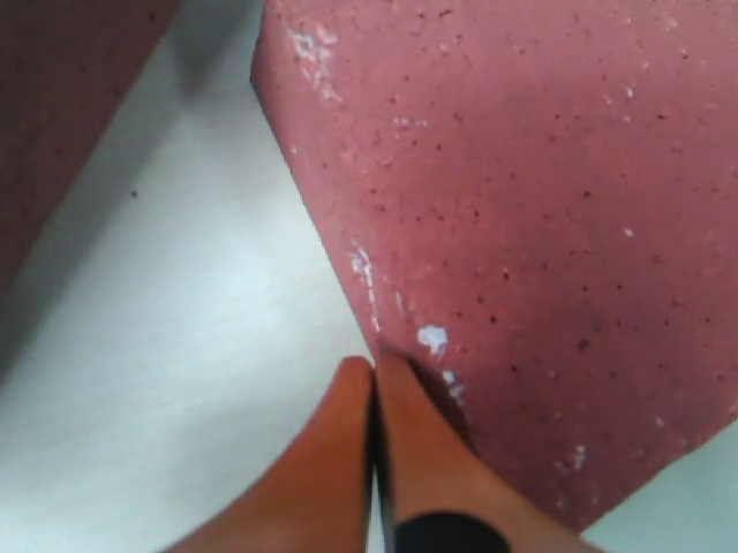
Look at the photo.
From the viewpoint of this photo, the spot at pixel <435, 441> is 3.3 in away.
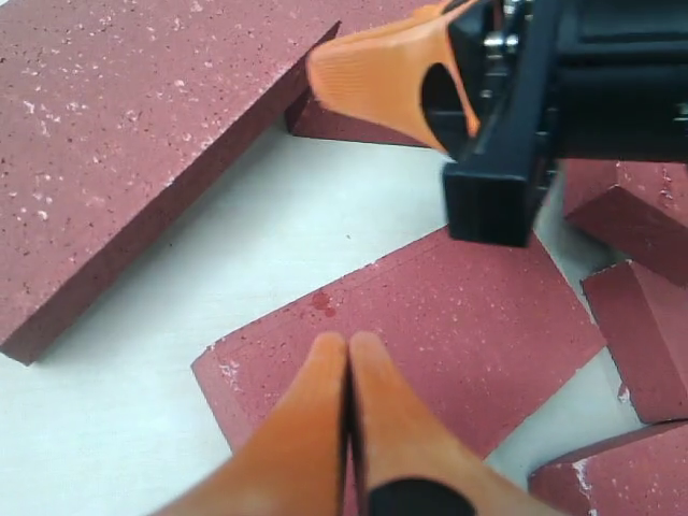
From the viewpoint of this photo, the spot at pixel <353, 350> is 4.1 in away.
